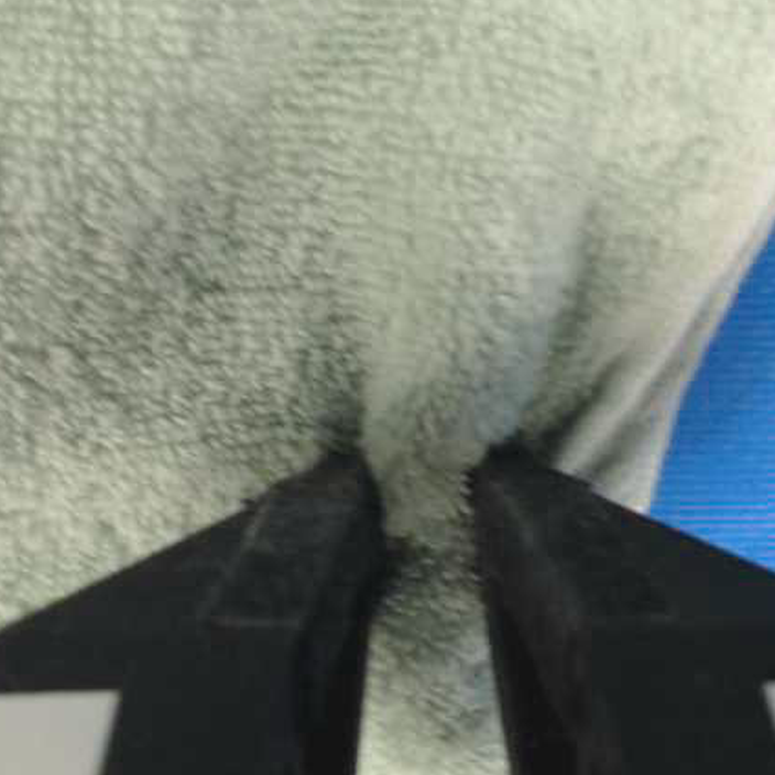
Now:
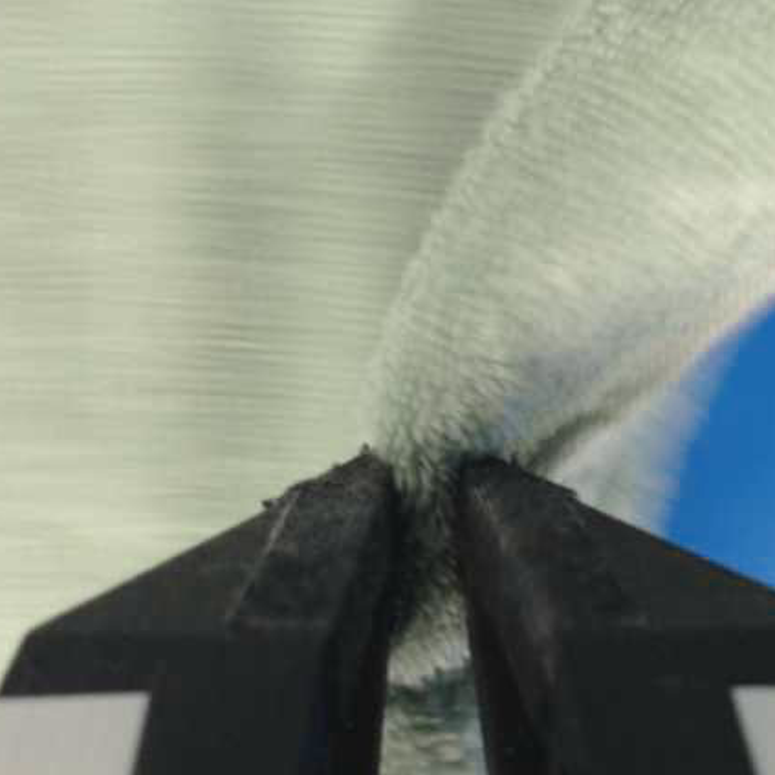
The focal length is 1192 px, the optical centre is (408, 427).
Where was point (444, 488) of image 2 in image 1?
moved
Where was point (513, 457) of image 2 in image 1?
moved
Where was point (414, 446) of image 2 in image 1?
moved
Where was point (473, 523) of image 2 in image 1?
on the gripper
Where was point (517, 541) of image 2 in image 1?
on the gripper
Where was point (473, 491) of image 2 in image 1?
on the gripper
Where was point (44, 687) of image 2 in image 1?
on the gripper
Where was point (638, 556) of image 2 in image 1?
on the gripper
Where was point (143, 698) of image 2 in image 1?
on the gripper
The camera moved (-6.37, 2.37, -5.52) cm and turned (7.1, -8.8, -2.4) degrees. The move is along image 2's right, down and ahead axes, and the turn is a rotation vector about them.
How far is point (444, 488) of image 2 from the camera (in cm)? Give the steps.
Same point in image 1: it moved, so can't triangulate
Estimated depth ≈ 13.7 cm
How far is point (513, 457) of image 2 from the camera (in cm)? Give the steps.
Same point in image 1: it moved, so can't triangulate
Estimated depth ≈ 14.4 cm
